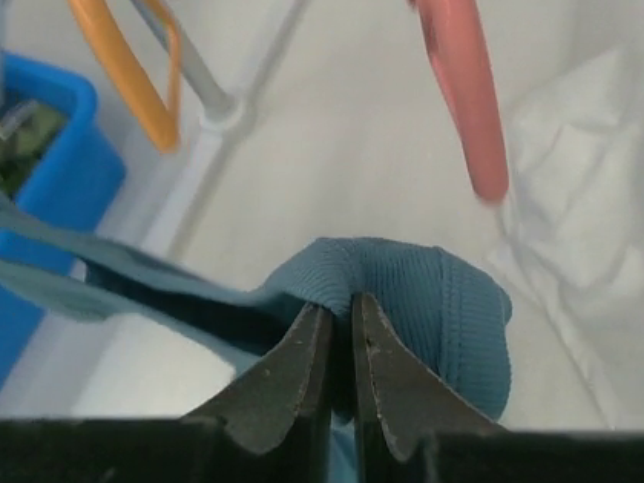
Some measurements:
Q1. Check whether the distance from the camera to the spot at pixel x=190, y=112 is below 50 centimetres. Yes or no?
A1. No

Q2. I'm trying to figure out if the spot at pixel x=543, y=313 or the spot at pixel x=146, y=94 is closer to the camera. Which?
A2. The spot at pixel x=146, y=94

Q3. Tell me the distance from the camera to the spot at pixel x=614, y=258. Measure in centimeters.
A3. 44.7 centimetres

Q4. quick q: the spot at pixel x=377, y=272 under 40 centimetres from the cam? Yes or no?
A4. Yes

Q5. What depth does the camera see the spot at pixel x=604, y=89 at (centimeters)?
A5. 44.9 centimetres

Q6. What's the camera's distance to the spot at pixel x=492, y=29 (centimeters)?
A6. 61.9 centimetres

